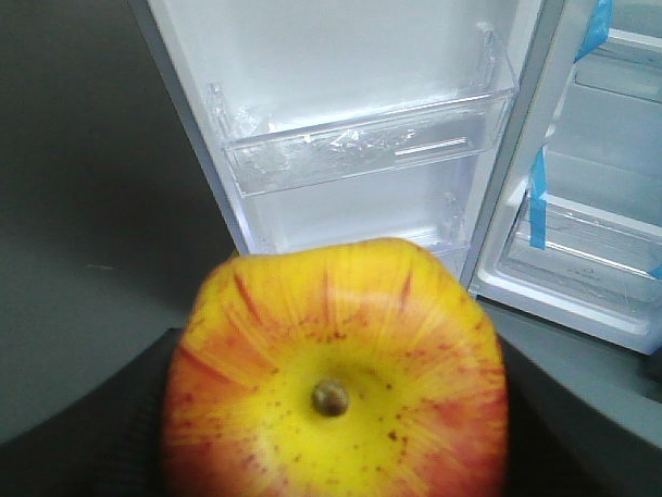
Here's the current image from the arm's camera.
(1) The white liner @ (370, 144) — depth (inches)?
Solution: about 20.1 inches
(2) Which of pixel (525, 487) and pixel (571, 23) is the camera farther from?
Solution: pixel (571, 23)
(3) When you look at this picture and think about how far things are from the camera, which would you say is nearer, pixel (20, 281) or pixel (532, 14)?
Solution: pixel (532, 14)
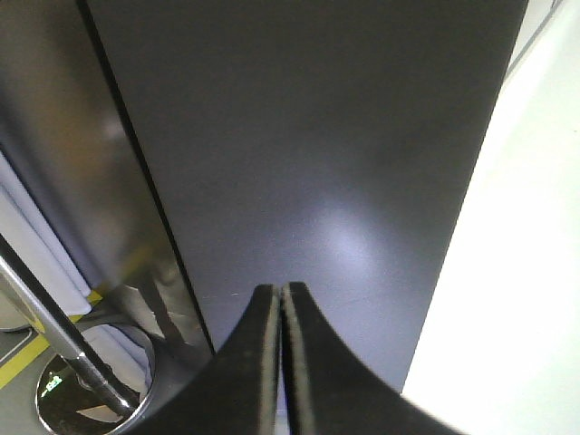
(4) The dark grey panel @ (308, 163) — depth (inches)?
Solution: about 21.2 inches
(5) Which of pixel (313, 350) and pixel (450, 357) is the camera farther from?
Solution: pixel (450, 357)
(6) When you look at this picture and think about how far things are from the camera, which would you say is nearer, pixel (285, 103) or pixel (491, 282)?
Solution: pixel (285, 103)
